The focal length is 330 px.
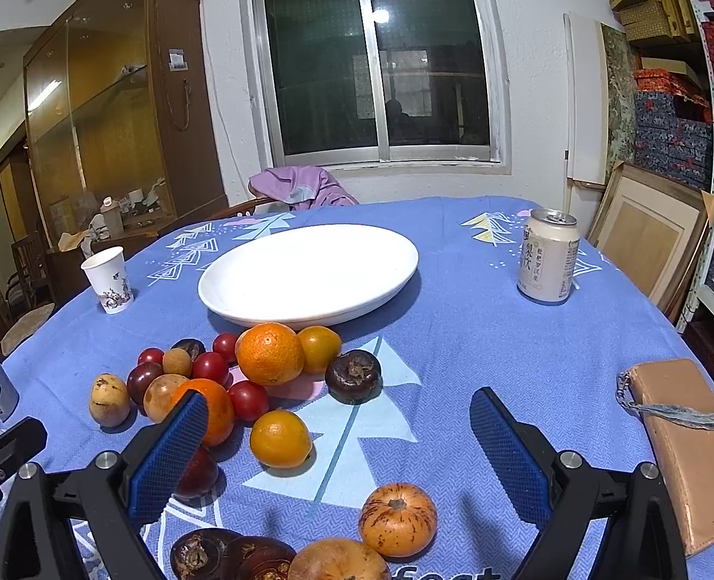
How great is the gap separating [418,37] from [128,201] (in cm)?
163.9

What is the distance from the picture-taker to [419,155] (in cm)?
145.3

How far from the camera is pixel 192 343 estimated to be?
0.27m

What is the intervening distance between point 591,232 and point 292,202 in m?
1.38

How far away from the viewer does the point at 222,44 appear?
3.795 ft

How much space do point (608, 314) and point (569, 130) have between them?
133.3 centimetres

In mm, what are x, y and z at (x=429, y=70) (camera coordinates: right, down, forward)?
(353, -1030, 1246)

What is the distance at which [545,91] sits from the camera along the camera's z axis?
1.07 metres

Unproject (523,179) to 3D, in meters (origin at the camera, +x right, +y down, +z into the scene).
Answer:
(0.774, -0.511, 1.303)

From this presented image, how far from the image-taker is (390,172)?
1436mm

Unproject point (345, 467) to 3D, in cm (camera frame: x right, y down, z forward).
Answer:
(-0.6, 10.9, 17.9)

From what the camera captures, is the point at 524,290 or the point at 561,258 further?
the point at 524,290

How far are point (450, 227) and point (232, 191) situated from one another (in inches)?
53.36

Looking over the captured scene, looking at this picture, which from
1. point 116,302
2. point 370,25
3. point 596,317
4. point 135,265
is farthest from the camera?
point 370,25

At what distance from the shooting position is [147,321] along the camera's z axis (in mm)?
357

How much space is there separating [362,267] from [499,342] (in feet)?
0.66

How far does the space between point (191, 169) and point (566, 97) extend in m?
1.73

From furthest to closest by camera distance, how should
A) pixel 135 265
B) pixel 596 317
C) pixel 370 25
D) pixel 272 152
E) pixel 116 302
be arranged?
pixel 272 152 → pixel 370 25 → pixel 135 265 → pixel 116 302 → pixel 596 317

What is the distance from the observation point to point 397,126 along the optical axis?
1.41 meters

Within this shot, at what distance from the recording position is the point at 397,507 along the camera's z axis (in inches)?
5.01

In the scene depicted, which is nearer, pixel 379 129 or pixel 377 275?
pixel 377 275

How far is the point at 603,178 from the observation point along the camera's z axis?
1.16 meters

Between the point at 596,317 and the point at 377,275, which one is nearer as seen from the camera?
the point at 596,317
